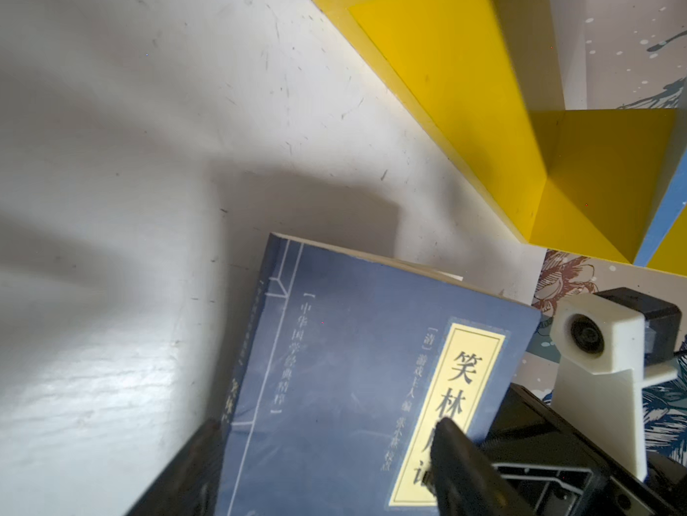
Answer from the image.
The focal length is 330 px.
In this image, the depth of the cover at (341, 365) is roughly 5.1 in.
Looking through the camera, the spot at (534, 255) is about 25.6 in away.
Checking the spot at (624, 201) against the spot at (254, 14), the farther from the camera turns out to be the spot at (624, 201).
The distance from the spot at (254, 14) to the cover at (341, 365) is 5.0 in.
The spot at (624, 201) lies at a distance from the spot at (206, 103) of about 21.6 in.
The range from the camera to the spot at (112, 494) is 4.8 in.
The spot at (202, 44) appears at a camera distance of 4.2 in.
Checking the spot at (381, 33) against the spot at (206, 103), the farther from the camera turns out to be the spot at (381, 33).
